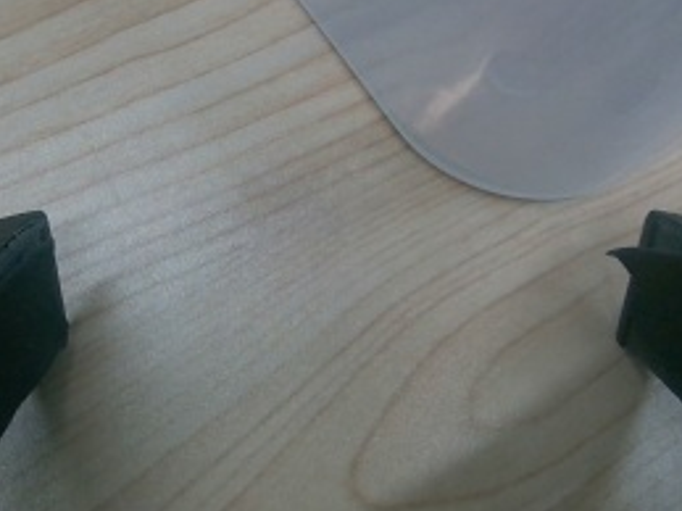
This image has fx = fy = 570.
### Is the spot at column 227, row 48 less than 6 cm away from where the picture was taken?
no

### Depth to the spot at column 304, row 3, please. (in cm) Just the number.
12.3

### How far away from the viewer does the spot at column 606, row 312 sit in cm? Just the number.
10.5

